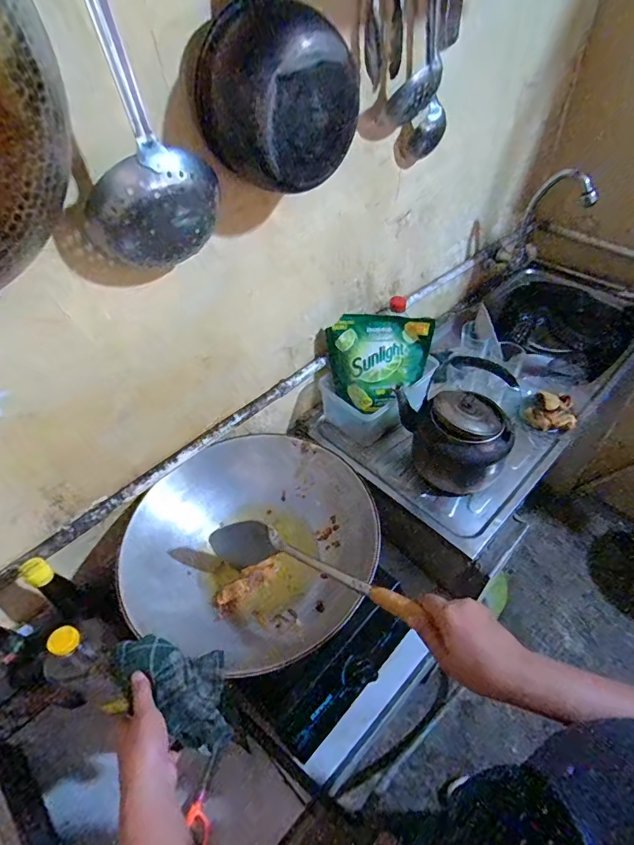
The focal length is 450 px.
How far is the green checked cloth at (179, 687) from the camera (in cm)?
53.3
